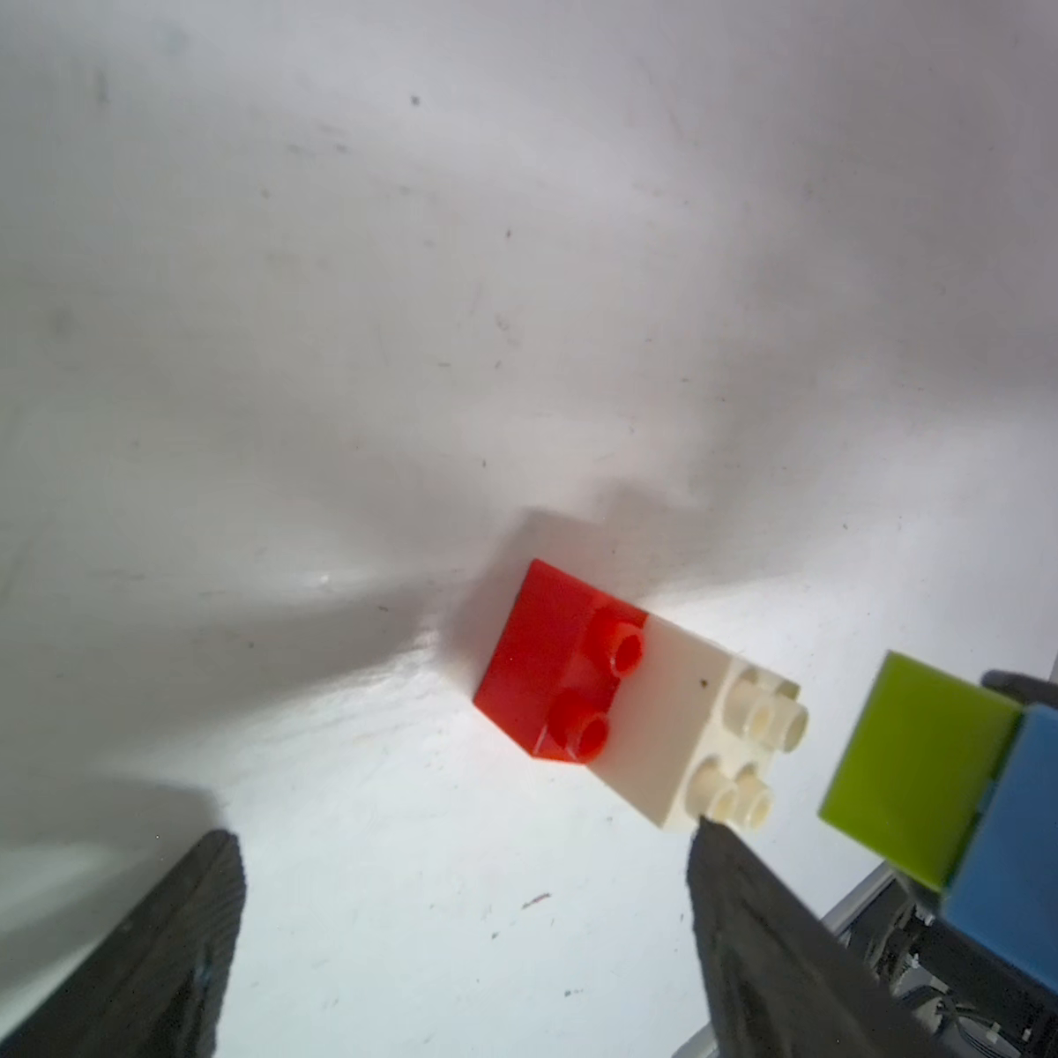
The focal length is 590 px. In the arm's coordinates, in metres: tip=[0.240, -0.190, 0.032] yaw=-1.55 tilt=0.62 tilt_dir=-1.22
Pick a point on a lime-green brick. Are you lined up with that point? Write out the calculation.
Lime-green brick: pixel (935, 729)
Spot straight below the gripper: (397, 765)
Offset right in the image ≈ 0.070 m
Offset up in the image ≈ 0.016 m
Image right, in the arm's axes = (cos(yaw), sin(yaw)) = (cos(-1.55), sin(-1.55)) = (0.021, -1.000)
Image up, in the arm's axes = (-sin(yaw), cos(yaw)) = (1.000, 0.021)
Move = offset right × image right + offset up × image up = 0.070 × (0.021, -1.000) + 0.016 × (1.000, 0.021) = (0.017, -0.070) m
Target = tip + move = (0.240, -0.190) + (0.017, -0.070) = (0.257, -0.260) m
Distance to move = √(0.017² + (-0.070)²) = 0.072 m
Lined up (within 0.02 m)? 0.072 ≥ 0.02, so no
